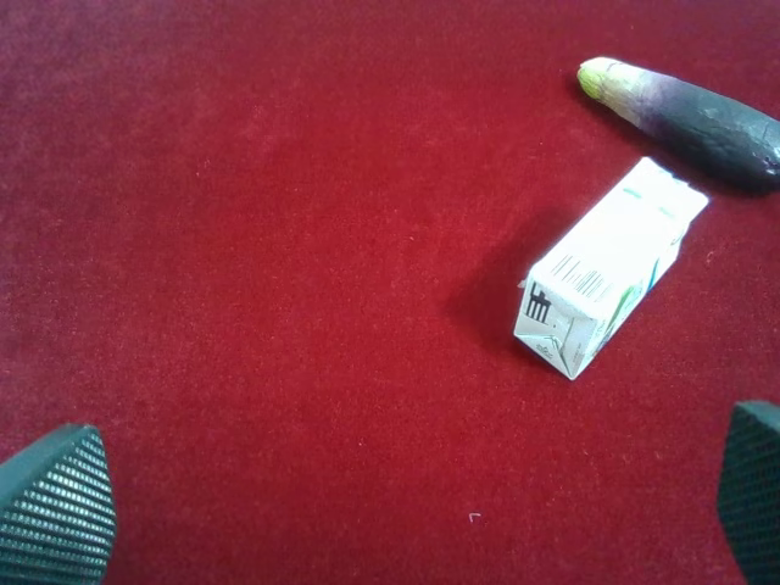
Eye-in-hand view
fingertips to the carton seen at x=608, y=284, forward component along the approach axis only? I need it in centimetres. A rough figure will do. 23 centimetres
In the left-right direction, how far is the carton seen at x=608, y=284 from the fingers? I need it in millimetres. 102 millimetres right
